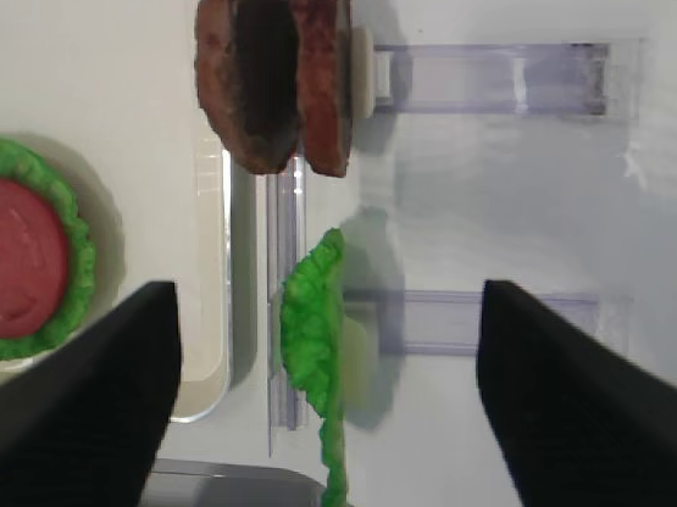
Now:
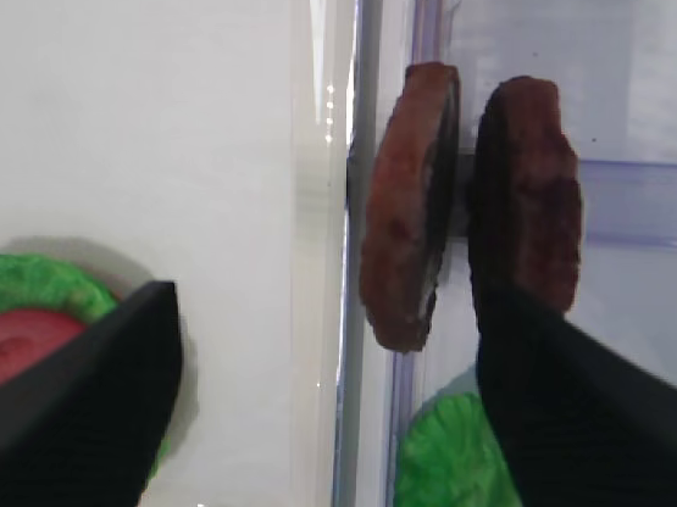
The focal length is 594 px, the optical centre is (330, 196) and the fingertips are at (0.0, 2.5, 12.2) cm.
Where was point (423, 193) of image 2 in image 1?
[231, 16]
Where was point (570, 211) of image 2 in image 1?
[325, 17]
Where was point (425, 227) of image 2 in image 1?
[234, 42]
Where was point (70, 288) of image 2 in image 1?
[15, 159]
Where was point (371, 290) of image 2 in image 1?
[202, 91]
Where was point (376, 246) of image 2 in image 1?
[201, 56]
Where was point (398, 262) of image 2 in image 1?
[214, 65]
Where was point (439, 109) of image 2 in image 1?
out of view
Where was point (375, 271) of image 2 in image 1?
[202, 74]
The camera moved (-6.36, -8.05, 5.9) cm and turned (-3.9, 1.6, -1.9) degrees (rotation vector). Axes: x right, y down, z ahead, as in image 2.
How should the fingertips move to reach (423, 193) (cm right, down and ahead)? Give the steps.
In image 1: (231, 16)
Lens distortion: small
Without the rotation = (231, 16) rotated by (3.9, -1.6, 1.9) degrees = (218, -34)
Disparity in y = -34 - 193 = -227 px
Pixels from centre = -34 - 196 = -230 px
Depth = (focal length * move down - pixels from centre * move ahead) / disparity = (594 * (-8.05) - (-230) * 5.9) / (-227) = (-4781.7 - (-1357)) / (-227) = -3424.7 / (-227) = 15.1 cm
Right of the camera = (x - centre x) * depth / focal length = (423 - 330) * 15.1 / 594 = 2.4 cm
Down from the camera = (y - centre y) * depth / focal length = (193 - 196) * 15.1 / 594 = -0.1 cm
From the fingertips = (right, down, depth) - fingertips = (2.4, -0.1, 15.1) - (0.0, 2.5, 12.2) = (2.4, -2.6, 2.9) cm
Would closing now pinch that exact spot? no
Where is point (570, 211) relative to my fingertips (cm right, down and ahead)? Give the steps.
In image 1: (325, 17)
Lens distortion: small
Without the rotation = (325, 17) rotated by (3.9, -1.6, 1.9) degrees = (315, -29)
Disparity in x = 315 - 570 = -255 px
Pixels from centre = 315 - 330 = -15 px
Depth = (focal length * move right - pixels from centre * move ahead) / disparity = (594 * (-6.36) - (-15) * 5.9) / (-255) = (-3777.84 - (-88.5)) / (-255) = -3689.34 / (-255) = 14.5 cm
Right of the camera = (x - centre x) * depth / focal length = (570 - 330) * 14.5 / 594 = 5.9 cm
Down from the camera = (y - centre y) * depth / focal length = (211 - 196) * 14.5 / 594 = 0.4 cm
From the fingertips = (right, down, depth) - fingertips = (5.9, 0.4, 14.5) - (0.0, 2.5, 12.2) = (5.9, -2.1, 2.3) cm
Would closing now pinch that exact spot? no
